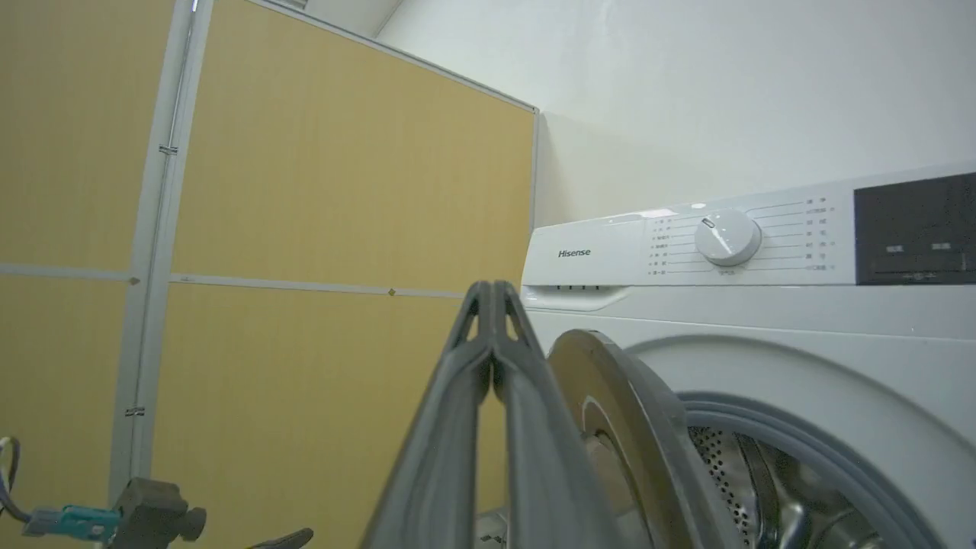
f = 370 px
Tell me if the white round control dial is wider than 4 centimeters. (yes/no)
Yes.
